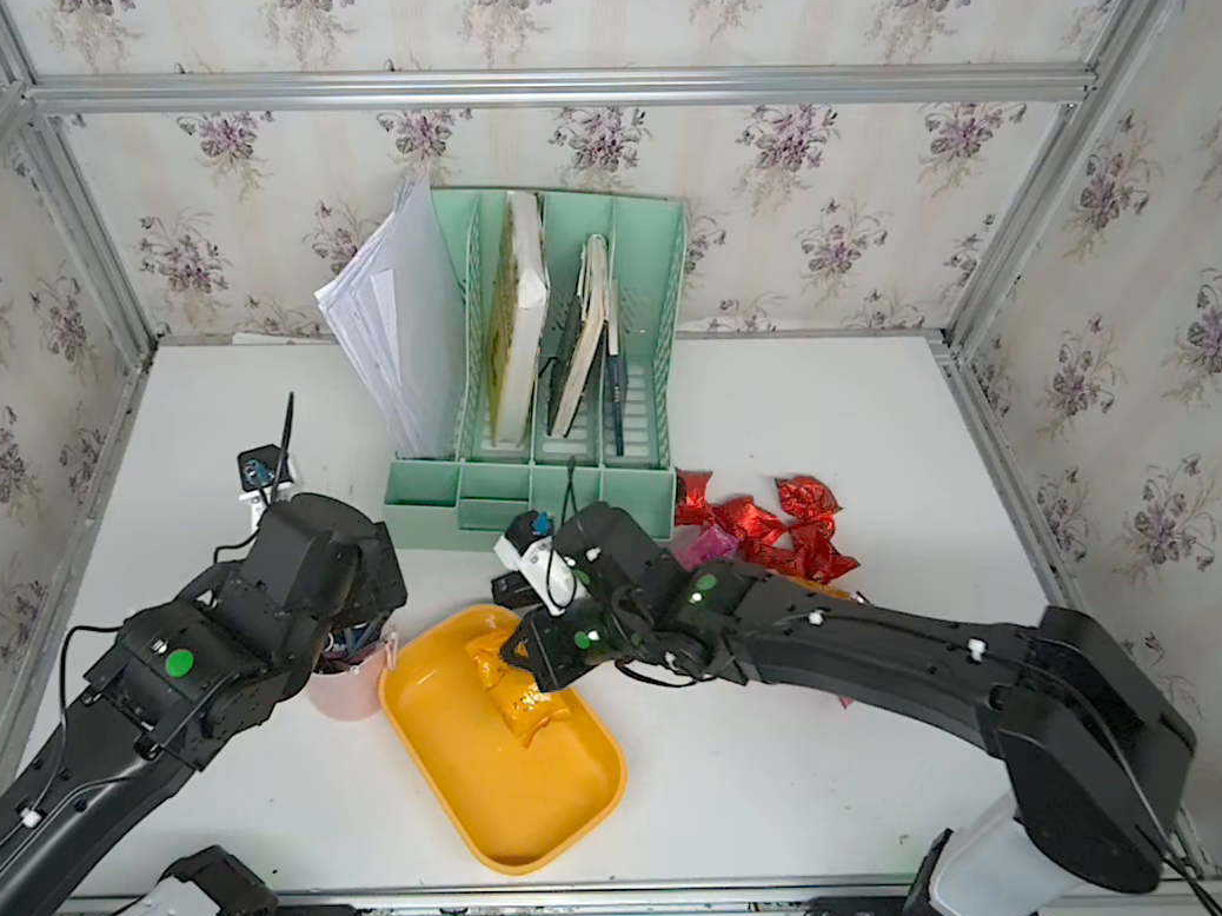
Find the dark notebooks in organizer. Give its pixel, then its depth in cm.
(589, 333), 97.7 cm
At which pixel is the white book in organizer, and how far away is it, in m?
(523, 281), 0.909 m
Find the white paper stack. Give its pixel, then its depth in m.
(396, 304), 0.920 m
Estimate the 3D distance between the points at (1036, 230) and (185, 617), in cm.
111.5
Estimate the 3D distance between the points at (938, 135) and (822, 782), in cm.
76.7
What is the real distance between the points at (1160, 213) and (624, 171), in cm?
58.7
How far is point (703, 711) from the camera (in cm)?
88.9
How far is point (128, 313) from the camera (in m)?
1.20
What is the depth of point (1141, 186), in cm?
94.4
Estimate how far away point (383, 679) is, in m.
0.84
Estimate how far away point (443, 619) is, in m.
0.89
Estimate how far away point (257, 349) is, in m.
1.24
